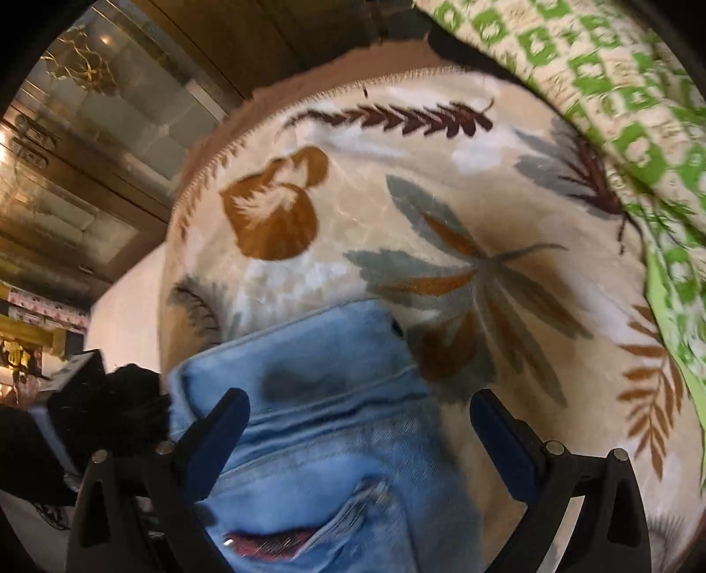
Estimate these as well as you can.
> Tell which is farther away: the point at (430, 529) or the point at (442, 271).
point at (442, 271)
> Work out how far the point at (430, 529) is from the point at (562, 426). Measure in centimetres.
10
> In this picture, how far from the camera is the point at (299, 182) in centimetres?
18
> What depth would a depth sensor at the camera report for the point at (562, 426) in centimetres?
12
